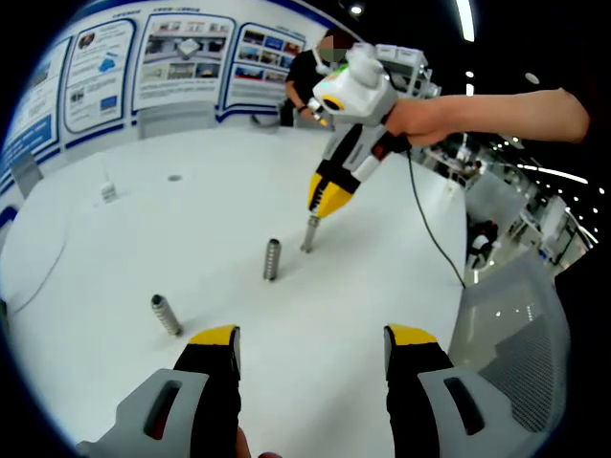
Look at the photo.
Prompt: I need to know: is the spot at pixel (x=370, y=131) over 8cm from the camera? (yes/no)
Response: Yes

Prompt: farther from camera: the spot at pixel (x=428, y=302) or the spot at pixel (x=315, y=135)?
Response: The spot at pixel (x=315, y=135)

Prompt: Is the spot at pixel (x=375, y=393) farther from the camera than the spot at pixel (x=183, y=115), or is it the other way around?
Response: The spot at pixel (x=183, y=115)

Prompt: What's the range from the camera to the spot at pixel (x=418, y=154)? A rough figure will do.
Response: 276cm

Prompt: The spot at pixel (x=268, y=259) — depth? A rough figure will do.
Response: 22cm

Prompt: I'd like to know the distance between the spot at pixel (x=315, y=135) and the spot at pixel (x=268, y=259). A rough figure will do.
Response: 112cm

